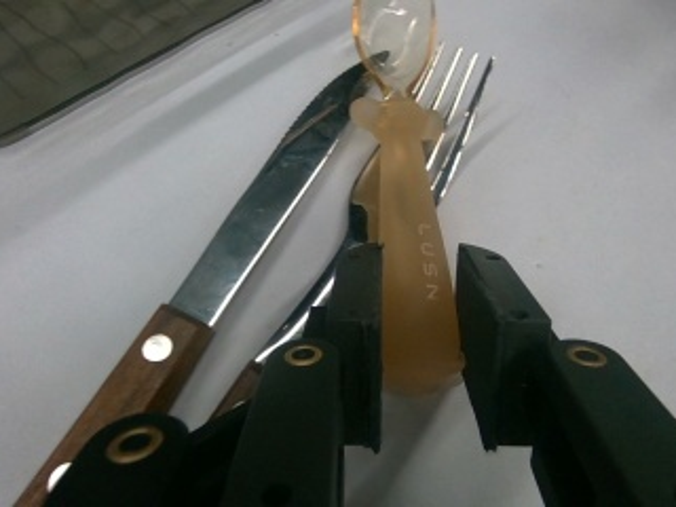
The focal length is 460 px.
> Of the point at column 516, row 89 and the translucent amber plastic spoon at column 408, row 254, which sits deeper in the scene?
The point at column 516, row 89
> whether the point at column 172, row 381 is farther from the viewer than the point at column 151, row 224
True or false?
False
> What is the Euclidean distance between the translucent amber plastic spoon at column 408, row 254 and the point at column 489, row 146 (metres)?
0.070 metres
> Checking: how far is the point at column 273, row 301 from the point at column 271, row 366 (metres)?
0.051 metres
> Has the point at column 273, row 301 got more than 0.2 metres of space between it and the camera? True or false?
False
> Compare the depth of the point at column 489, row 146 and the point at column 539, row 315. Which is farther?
The point at column 489, row 146
